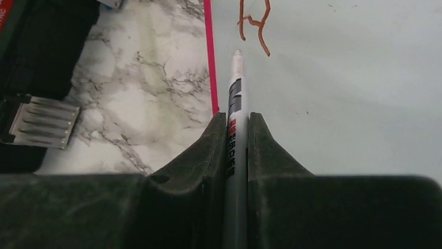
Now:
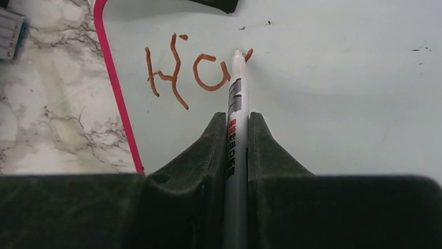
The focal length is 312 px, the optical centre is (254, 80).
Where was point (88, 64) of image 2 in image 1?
[177, 19]
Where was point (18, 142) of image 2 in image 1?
[113, 79]
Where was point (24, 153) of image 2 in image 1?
[116, 89]
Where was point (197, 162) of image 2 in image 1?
on the gripper
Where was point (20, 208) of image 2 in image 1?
on the gripper
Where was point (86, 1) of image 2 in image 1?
out of view
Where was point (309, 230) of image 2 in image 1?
on the gripper
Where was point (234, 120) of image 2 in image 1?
on the gripper
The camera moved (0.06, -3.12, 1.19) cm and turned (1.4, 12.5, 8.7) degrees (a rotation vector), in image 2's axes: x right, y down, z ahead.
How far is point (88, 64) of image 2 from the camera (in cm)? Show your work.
Match in image 1: (177, 19)
Lens distortion: small
Without the rotation = (177, 19) rotated by (-1.4, -12.5, -8.7) degrees = (91, 41)
Shift in y = 41 - 64 = -23 px
Pixels from centre = 41 - 80 = -39 px
Depth = (focal length * move down - pixels from centre * move ahead) / shift = (312 * (-3.12) - (-39) * 1.19) / (-23) = (-973.44 - (-46.41)) / (-23) = -927.03 / (-23) = 40.3 cm
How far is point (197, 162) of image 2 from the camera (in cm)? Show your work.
Match in image 1: it moves with the camera, so can't triangulate
Estimated depth: about 8.8 cm
